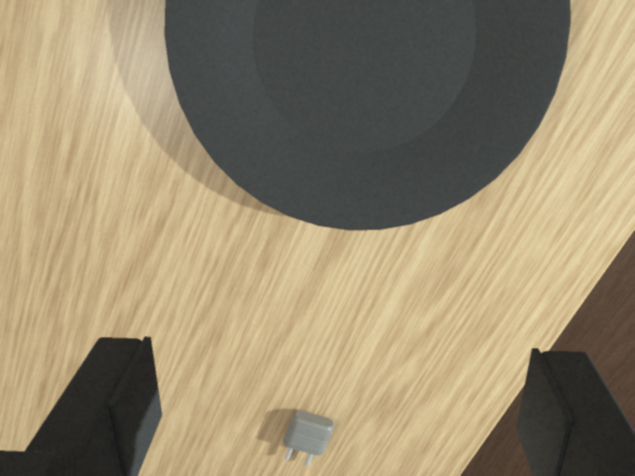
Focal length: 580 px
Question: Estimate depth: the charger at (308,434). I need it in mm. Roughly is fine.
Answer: 505

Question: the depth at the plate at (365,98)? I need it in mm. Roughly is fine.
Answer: 397

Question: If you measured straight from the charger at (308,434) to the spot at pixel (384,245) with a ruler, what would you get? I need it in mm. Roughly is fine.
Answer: 185

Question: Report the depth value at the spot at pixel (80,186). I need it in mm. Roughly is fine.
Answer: 437

